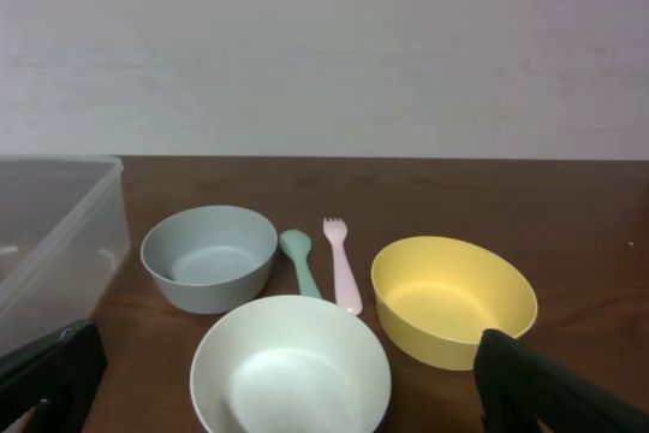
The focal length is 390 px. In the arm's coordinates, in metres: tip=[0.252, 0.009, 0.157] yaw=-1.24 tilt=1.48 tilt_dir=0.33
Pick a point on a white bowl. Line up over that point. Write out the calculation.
White bowl: at (290, 366)
Spot straight below the gripper: below the image
Offset right in the image ~ -0.005 m
Offset up in the image ~ 0.127 m
Image right, in the arm's axes = (cos(yaw), sin(yaw)) = (cos(-1.24), sin(-1.24)) = (0.325, -0.946)
Image up, in the arm's axes = (-sin(yaw), cos(yaw)) = (0.946, 0.325)
Move = offset right * image right + offset up * image up = -0.005 * (0.325, -0.946) + 0.127 * (0.946, 0.325) = (0.119, 0.046) m
New position = tip + move = (0.252, 0.009) + (0.119, 0.046) = (0.371, 0.055) m
Length of the move = sqrt(0.119**2 + 0.046**2) = 0.128 m
Lined up before the move (within 0.02 m)? 0.128 >= 0.02, so no
